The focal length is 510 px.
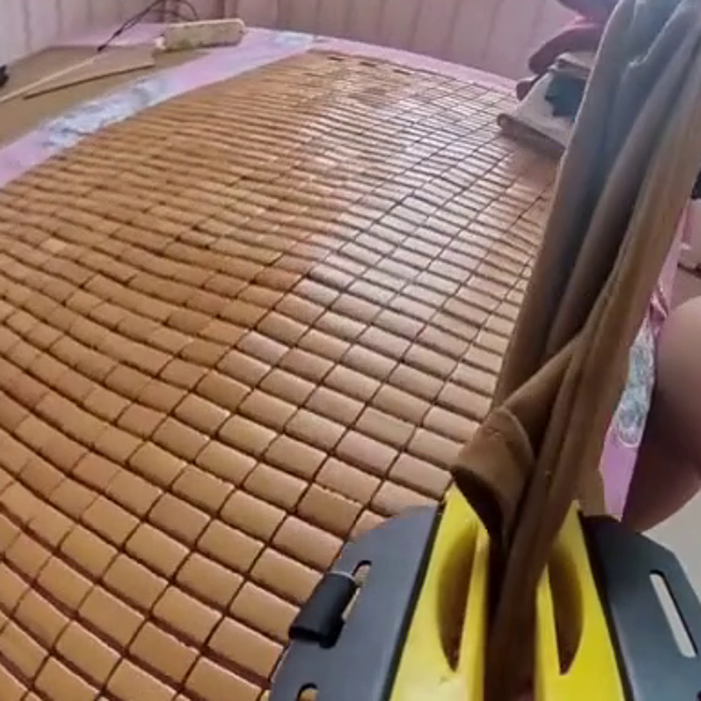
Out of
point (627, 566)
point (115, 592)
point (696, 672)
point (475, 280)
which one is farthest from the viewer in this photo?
point (475, 280)

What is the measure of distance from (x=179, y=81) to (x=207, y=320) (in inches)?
31.20

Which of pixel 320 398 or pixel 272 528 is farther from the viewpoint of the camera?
pixel 320 398

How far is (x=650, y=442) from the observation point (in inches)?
17.86

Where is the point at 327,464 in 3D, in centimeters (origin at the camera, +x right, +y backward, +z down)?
(-1.6, -33.0, 7.1)

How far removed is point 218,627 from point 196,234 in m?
0.398

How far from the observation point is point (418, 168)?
665 mm

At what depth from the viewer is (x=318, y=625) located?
0.255 ft

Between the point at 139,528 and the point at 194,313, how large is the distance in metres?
0.200

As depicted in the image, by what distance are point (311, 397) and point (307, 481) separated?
7.0 centimetres

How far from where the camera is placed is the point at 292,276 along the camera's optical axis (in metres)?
0.478

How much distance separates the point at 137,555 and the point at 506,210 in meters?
0.519

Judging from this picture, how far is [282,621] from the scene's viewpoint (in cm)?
25.5

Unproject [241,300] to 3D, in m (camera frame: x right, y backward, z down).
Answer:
(-0.094, -0.457, -0.045)

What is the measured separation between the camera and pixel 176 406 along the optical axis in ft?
1.222

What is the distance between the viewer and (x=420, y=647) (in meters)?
0.072

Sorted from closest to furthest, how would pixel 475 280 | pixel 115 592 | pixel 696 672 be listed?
1. pixel 696 672
2. pixel 115 592
3. pixel 475 280

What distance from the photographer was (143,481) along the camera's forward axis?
1.069 feet

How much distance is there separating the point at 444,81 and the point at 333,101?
11.49 inches

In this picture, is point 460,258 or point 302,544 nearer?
point 302,544

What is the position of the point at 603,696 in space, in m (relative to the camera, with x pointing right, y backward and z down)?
(0.034, -0.055, 0.049)

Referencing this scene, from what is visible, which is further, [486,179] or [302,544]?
[486,179]

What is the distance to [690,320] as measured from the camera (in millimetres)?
441
